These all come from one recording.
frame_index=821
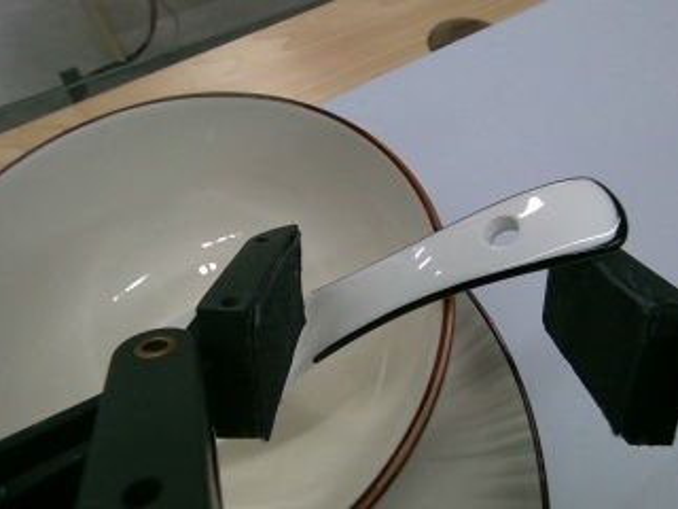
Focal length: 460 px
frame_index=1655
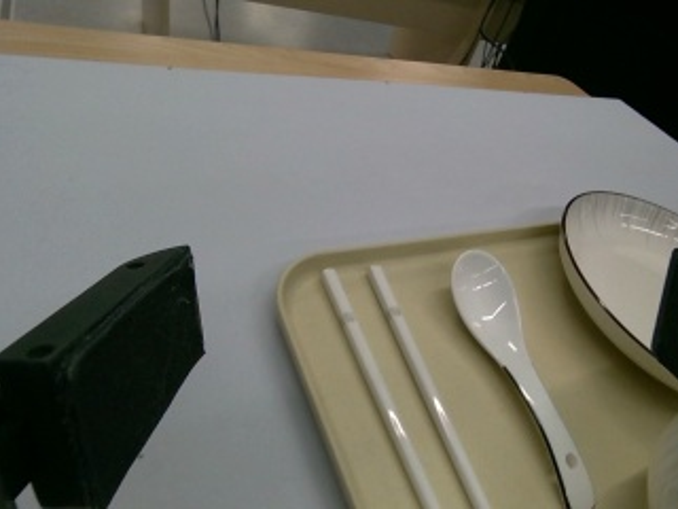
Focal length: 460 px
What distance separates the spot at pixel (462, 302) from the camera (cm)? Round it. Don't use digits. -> Twenty-five centimetres.
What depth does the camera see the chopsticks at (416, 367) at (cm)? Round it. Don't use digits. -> Twenty-two centimetres.
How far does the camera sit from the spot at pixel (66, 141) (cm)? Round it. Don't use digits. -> Twenty-eight centimetres.
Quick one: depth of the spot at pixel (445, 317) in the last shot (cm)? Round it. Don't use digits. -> Twenty-five centimetres.
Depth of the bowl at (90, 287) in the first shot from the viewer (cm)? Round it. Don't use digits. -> Fourteen centimetres.
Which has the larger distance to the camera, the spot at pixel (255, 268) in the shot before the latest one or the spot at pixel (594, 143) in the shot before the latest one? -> The spot at pixel (594, 143) in the shot before the latest one.
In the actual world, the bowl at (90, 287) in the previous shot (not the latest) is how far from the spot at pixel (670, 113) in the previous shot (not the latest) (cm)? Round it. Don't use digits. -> Twenty-five centimetres.
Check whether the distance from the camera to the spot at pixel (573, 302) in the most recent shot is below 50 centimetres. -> Yes.
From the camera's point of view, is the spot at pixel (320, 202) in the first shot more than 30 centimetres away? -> No.
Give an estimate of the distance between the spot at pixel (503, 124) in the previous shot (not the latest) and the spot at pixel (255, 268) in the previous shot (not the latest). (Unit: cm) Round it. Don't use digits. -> Seventeen centimetres.
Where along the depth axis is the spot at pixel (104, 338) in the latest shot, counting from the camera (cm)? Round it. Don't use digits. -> Six centimetres.
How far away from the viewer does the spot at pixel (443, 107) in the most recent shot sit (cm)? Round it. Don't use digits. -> Forty-five centimetres.
